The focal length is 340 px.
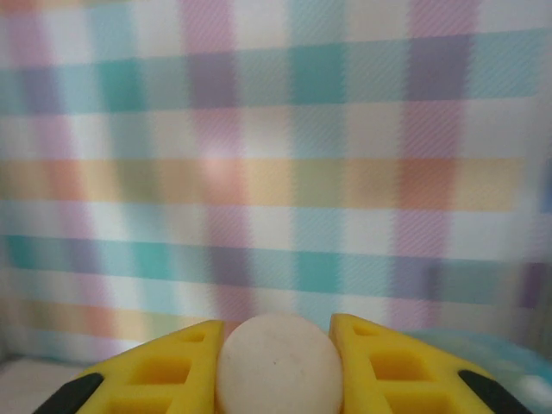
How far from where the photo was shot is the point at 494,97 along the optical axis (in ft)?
1.595

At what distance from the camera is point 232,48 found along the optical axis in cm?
53.9

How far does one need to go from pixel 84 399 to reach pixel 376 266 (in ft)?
1.976

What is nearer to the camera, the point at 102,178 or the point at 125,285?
the point at 102,178

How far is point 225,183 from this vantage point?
61.8cm

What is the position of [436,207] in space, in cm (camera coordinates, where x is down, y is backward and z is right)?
(-0.1, -55.5, 27.1)

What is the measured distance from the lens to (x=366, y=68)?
0.508 meters

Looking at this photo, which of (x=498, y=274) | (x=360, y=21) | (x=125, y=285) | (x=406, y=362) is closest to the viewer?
(x=406, y=362)

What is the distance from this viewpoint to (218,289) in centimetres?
69.9

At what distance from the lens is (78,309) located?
80.3 centimetres

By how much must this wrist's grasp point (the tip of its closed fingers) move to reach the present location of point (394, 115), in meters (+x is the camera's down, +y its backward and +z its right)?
(-0.179, -0.428, 0.188)

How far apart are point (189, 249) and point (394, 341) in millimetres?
641

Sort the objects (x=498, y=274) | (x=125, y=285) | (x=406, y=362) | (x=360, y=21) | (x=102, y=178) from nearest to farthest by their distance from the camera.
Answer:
(x=406, y=362) → (x=360, y=21) → (x=498, y=274) → (x=102, y=178) → (x=125, y=285)

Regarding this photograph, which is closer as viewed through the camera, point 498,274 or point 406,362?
point 406,362

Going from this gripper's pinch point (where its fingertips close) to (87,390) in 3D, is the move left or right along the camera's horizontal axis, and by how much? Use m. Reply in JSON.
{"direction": "left", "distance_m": 0.033}

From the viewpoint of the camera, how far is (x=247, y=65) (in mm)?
542

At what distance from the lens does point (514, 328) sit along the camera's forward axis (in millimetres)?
597

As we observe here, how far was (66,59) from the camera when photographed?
60.2cm

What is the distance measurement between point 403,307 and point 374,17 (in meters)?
0.491

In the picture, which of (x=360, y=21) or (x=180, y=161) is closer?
(x=360, y=21)

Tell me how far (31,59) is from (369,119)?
61.6cm

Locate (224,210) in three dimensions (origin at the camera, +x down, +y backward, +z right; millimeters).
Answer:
(5, -636, -89)

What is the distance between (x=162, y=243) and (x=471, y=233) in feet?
1.871

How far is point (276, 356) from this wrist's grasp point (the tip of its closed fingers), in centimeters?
2.5

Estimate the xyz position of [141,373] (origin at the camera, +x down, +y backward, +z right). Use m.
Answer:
(0.032, -0.065, -0.025)

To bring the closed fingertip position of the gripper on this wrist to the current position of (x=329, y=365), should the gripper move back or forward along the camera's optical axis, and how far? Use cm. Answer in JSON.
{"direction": "back", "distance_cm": 2.5}

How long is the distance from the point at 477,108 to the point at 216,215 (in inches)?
18.24
